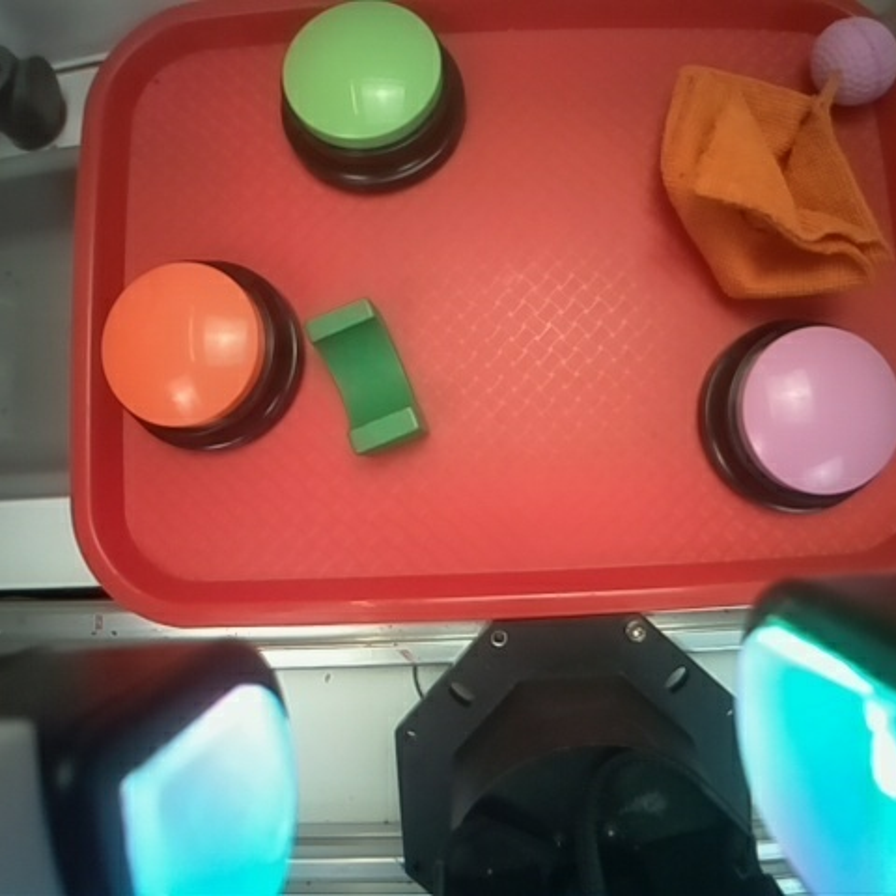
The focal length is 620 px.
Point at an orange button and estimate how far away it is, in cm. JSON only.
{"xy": [185, 340], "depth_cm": 24.6}
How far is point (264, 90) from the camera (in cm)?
28.7
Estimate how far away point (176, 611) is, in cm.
26.6
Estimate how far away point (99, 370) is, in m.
0.267
